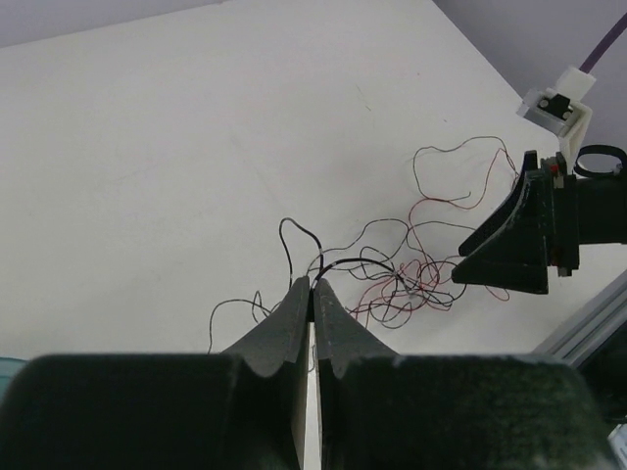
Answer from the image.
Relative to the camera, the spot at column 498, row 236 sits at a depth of 0.31 m.
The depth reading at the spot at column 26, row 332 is 0.39 m.
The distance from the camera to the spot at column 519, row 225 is 0.29 m.
